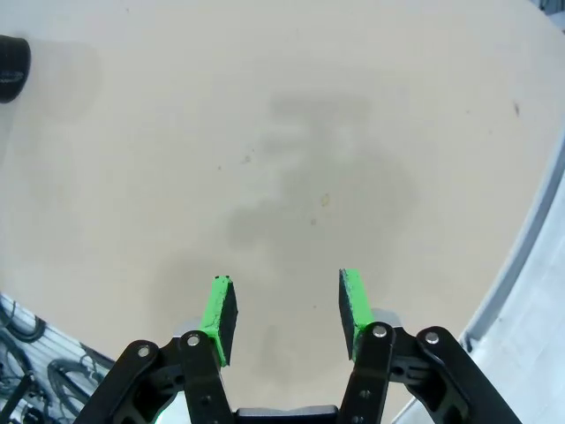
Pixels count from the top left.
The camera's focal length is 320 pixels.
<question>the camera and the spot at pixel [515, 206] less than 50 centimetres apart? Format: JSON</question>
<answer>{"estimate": true}</answer>
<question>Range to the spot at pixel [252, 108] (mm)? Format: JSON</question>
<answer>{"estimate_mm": 266}</answer>
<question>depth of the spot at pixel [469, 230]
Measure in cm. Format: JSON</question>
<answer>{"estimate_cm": 29.6}</answer>
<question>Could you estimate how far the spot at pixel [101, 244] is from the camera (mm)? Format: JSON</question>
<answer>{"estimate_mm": 300}</answer>
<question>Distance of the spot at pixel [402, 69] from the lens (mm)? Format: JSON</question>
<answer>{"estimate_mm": 255}</answer>
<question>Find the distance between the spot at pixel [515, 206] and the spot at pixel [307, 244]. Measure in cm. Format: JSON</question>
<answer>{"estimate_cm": 23.6}</answer>
